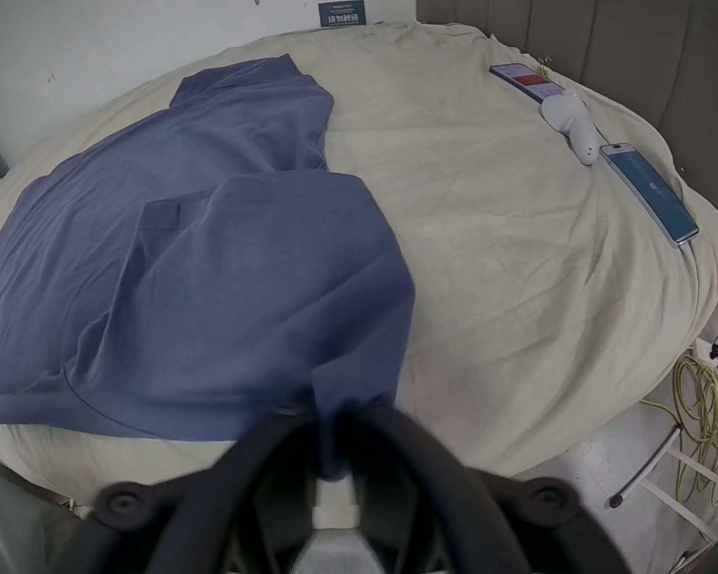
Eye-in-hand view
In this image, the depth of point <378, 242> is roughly 0.16 m.
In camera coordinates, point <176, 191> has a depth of 0.20 m.
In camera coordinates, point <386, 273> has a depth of 0.15 m.
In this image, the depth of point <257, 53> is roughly 0.51 m.
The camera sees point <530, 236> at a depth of 0.17 m.
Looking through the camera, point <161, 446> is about 0.11 m away.
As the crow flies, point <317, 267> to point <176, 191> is 0.16 m.
